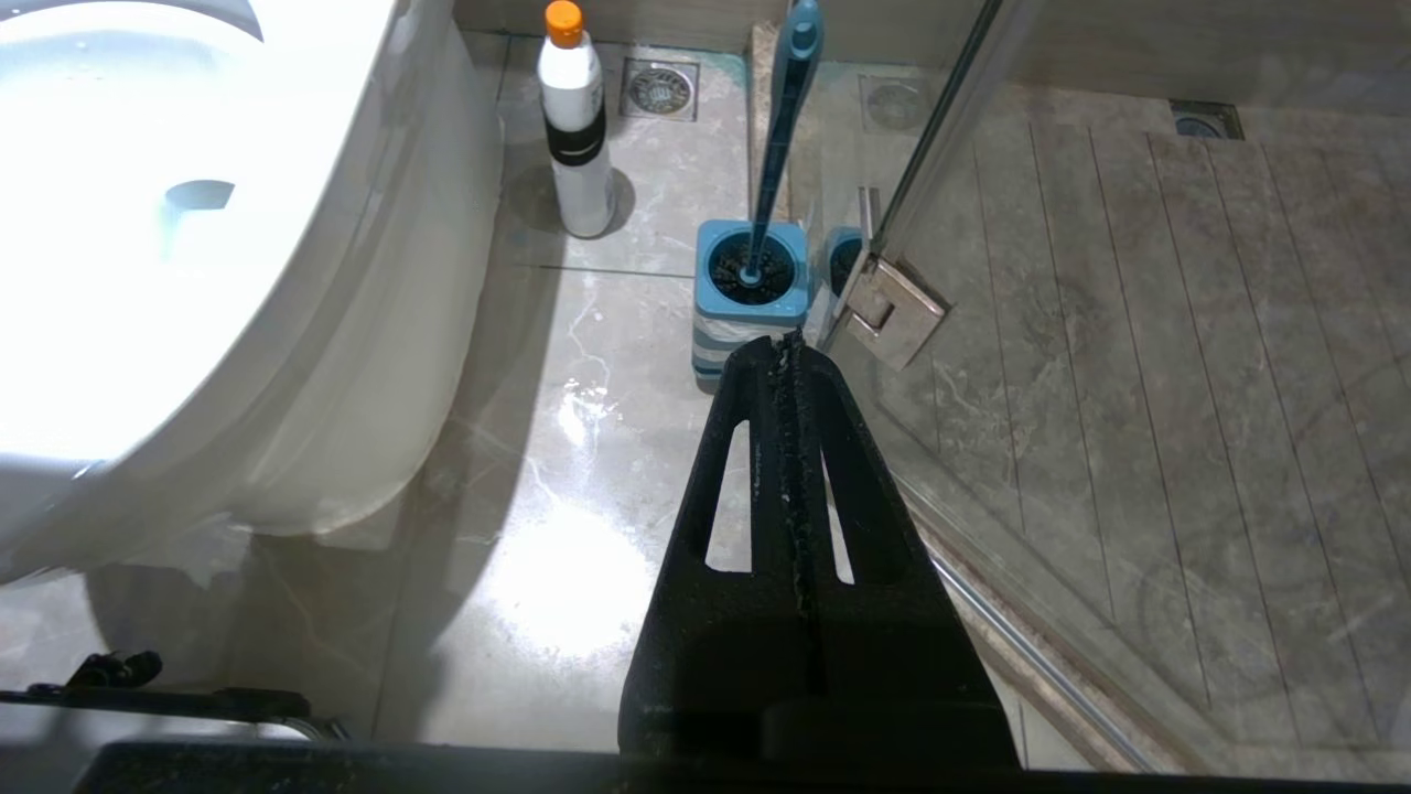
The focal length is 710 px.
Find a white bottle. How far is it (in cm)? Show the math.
Pixel: (574, 121)
Endpoints: (544, 122), (606, 113)
Span in the image = √((606 − 544)² + (122 − 113)²) = 63 px
Actual span ≈ 5.9 cm
Depth = focal length × actual span ÷ span in the image = 710 × 5.9 ÷ 63 = 66.5 cm
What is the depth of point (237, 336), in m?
0.332
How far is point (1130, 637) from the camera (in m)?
0.664
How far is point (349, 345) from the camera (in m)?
0.515
